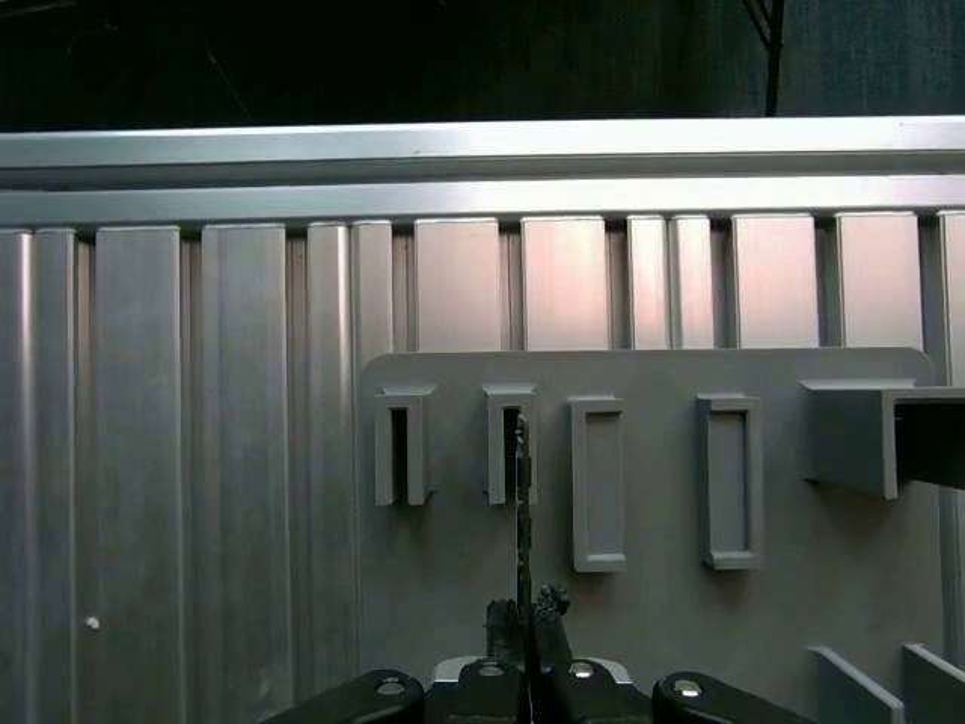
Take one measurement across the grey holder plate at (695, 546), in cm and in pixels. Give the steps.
True size ~ 20.9 cm
Edge pixels: (360, 521), (937, 534)
Size in pixels = sqrt((937 - 360)**2 + (534 - 521)**2) = 577 px
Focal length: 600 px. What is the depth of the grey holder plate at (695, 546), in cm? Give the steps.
Distance from the camera = focal length * true size / size in pixels = 600 * 20.9 / 577 = 21.7 cm
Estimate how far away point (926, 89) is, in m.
1.086
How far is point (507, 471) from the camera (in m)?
0.194
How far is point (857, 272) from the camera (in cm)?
22.2
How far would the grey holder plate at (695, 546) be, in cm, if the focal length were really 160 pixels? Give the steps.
Distance from the camera = focal length * true size / size in pixels = 160 * 20.9 / 577 = 5.8 cm
